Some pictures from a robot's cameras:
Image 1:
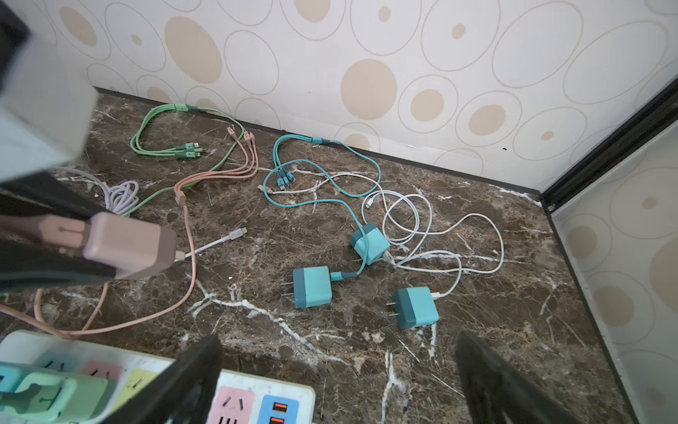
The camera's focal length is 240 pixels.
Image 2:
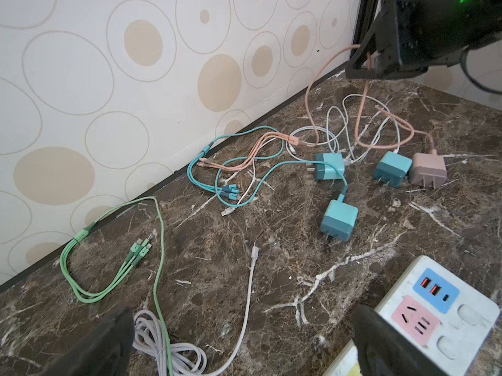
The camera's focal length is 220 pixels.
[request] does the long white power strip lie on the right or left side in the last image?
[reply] right
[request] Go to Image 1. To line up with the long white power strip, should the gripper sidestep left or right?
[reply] left
